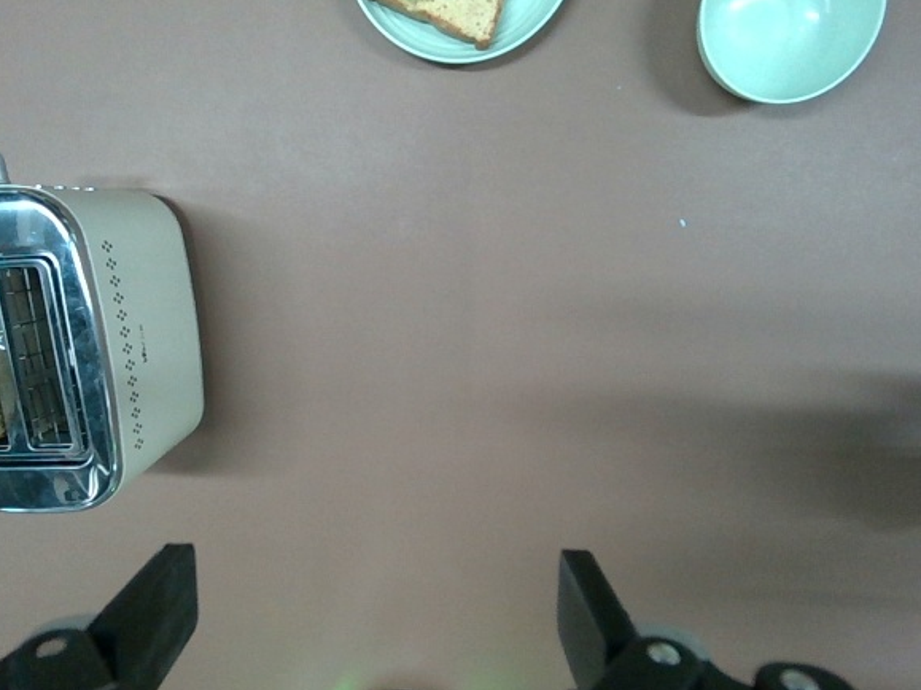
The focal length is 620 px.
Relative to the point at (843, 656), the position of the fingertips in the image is higher.
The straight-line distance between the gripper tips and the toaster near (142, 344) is 404 millimeters.
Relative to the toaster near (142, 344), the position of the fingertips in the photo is lower.
